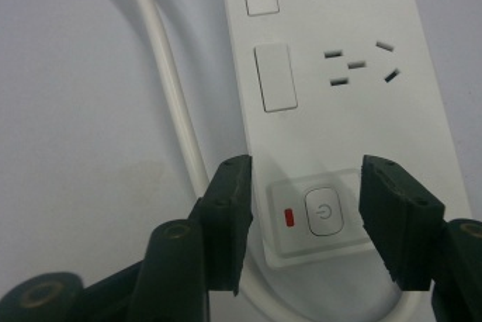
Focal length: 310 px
Operator: What would you say the width of the power button at pixel [322, 200] is? (in inches) Tell me briefly.
Robot: Somewhere near 0.5 inches.
Operator: The power button at pixel [322, 200] — real length? (in inches) Answer in a sentence.
Robot: I'd guess 0.7 inches.
